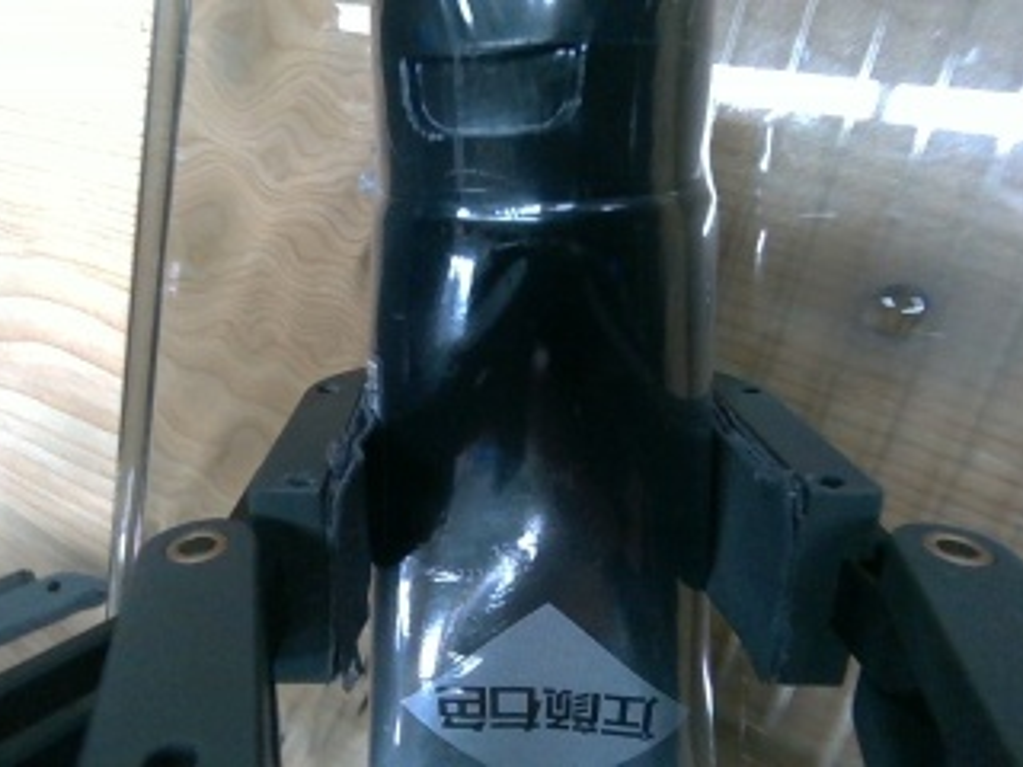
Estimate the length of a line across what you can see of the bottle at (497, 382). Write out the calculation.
Physical size: about 4.0 cm
Opposite edges: (373, 381), (708, 385)
Size in the image = sqrt((708 - 373)^2 + (385 - 381)^2) = 335 px
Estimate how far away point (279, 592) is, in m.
0.07
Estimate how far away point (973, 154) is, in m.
0.10
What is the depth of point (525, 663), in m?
0.08
